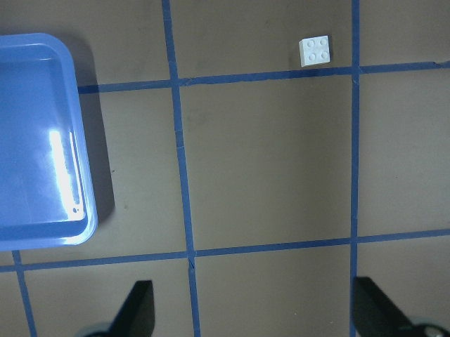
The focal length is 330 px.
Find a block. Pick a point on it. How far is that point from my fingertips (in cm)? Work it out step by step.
Where the fingertips would meet: at (250, 286), depth ≈ 16.0 cm
Block: at (314, 48), depth ≈ 40.4 cm
Ahead = object depth - fingertip depth = 40.4 - 16.0 = 24.4 cm
Right of the fingertips ≈ 9.7 cm
Down from the fingertips ≈ -20.6 cm
Total distance = √(ahead² + right² + down²) = √(24.4² + 9.7² + (-20.6)²) = 33.4 cm
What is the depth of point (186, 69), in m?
0.42
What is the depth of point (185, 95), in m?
0.43
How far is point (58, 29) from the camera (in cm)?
40.7
